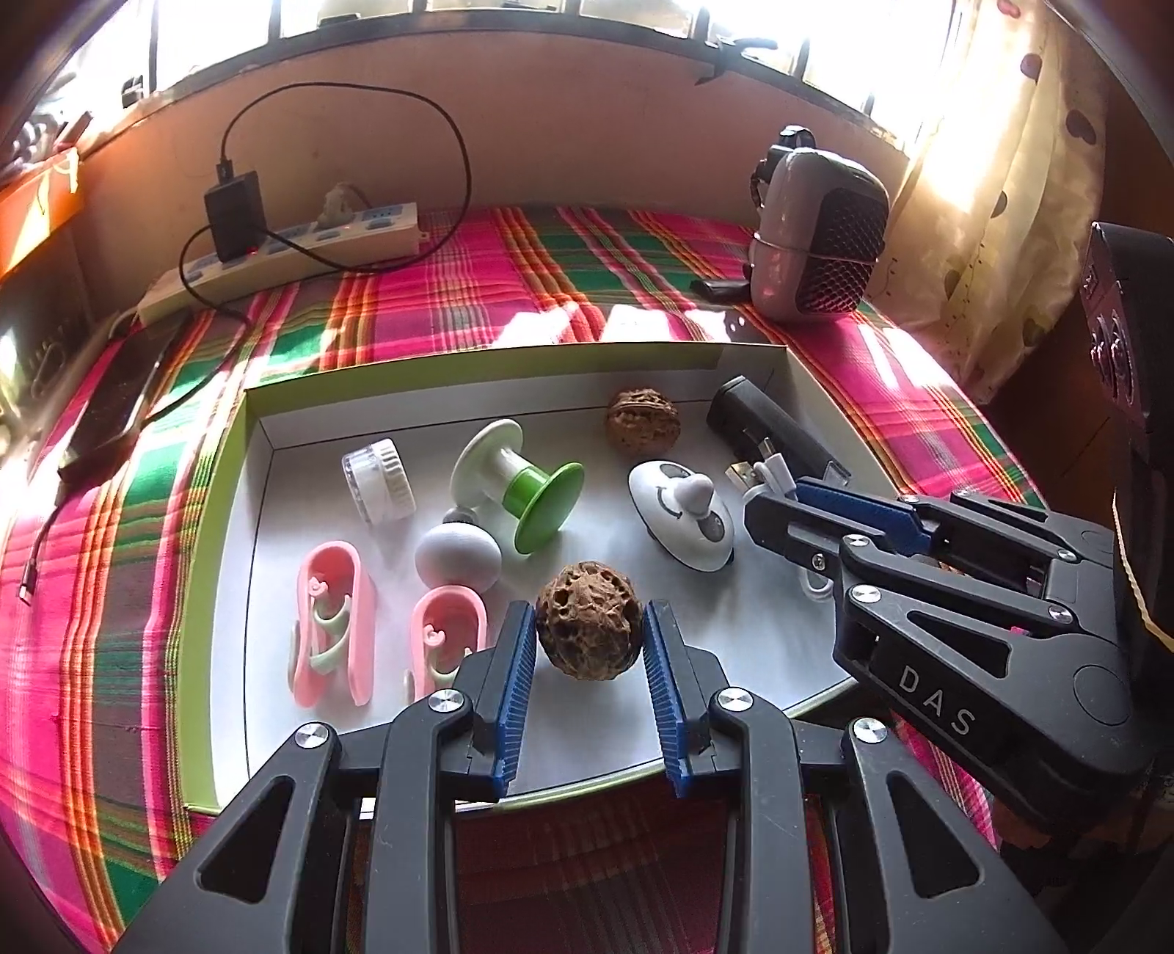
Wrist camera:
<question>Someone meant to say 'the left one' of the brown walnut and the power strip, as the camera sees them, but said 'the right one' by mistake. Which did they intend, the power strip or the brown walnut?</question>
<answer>The power strip</answer>
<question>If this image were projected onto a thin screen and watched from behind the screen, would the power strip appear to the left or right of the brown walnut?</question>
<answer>Right</answer>
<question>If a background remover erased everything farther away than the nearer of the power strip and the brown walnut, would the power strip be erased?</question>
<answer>Yes</answer>
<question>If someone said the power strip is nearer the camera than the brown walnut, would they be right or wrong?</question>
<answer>Wrong</answer>
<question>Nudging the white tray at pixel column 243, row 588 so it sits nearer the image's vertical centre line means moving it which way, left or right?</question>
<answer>Right</answer>
